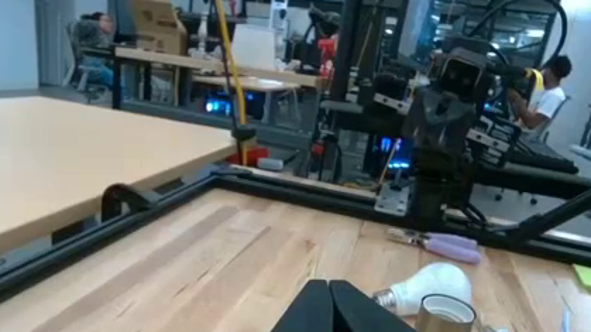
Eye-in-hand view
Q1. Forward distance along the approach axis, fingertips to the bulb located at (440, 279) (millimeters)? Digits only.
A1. 304

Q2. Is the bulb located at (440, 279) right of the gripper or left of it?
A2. right

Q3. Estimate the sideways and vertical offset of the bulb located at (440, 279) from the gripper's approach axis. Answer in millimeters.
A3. right 140, then down 146

